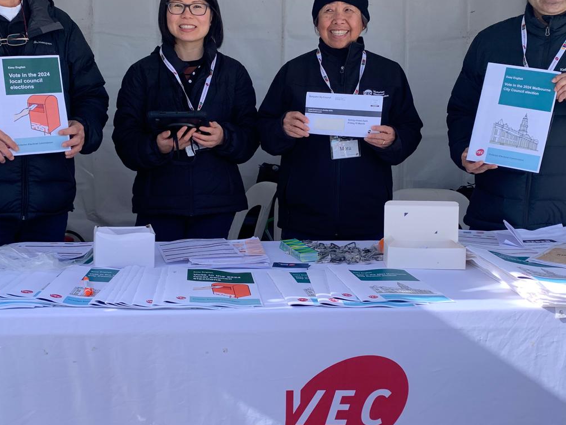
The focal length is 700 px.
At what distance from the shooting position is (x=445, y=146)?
491 centimetres

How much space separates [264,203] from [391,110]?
1.72m

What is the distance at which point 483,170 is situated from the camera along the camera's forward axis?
106 inches

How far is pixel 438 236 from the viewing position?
2.19 m

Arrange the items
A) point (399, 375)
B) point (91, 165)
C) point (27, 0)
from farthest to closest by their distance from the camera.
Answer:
point (91, 165) → point (27, 0) → point (399, 375)

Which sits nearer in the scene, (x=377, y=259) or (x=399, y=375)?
(x=399, y=375)

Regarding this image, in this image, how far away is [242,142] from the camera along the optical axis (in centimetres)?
292

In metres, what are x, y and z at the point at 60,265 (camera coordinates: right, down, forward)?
(-0.66, 0.16, 2.08)

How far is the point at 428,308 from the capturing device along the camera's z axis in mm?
1727

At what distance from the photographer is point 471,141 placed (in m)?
2.63

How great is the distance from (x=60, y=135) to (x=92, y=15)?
8.19 ft

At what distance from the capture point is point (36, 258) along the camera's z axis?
206cm

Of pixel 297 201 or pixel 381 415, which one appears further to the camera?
pixel 297 201

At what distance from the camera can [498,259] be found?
2069mm

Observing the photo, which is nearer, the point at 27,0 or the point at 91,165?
the point at 27,0

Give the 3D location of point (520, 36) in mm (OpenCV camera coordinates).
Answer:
(947, -703, 2799)

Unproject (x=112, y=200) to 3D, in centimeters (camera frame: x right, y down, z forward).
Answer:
(-119, -8, 490)

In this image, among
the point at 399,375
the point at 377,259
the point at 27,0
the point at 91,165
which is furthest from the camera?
the point at 91,165

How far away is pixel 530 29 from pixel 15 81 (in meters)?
1.95

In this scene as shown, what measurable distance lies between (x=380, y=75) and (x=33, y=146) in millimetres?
1486

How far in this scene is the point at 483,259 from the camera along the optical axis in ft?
6.75

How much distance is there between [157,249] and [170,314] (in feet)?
2.25

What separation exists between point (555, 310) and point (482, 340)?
0.20 m
